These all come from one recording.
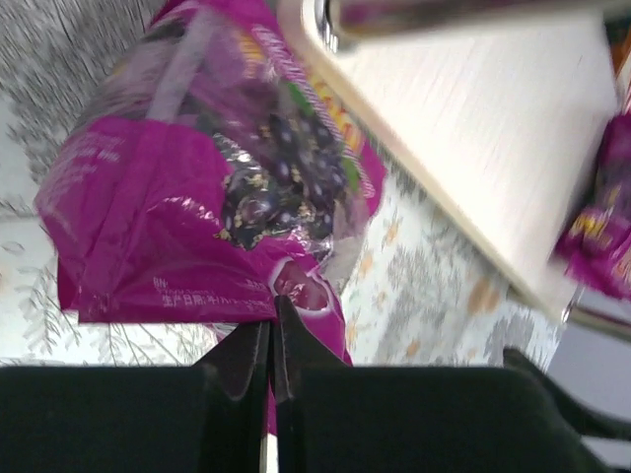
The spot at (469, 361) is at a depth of 51.2 cm.
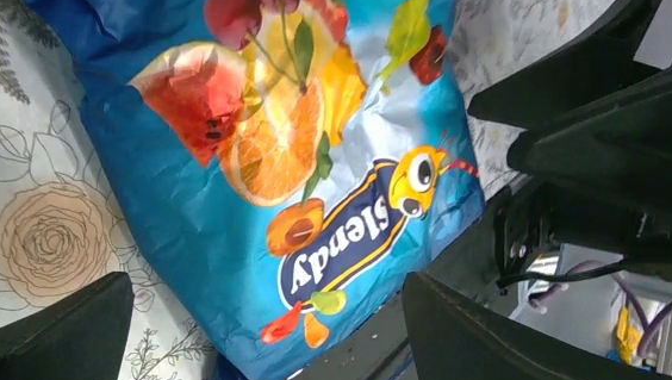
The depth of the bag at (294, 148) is 18.2 cm.
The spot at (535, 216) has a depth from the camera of 45.1 cm.
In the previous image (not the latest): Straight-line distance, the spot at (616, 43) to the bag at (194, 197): 40.6 cm.
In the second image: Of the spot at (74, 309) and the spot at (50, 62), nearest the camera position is the spot at (74, 309).
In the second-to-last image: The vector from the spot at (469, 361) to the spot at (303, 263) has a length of 44.0 cm.
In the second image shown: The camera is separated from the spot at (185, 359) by 20.2 cm.
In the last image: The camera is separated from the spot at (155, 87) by 14.4 cm.
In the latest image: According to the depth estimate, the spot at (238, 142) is 16.5 cm from the camera.
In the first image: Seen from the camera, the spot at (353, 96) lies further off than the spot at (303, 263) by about 5.4 cm.
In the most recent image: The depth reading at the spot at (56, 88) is 15.0 cm.
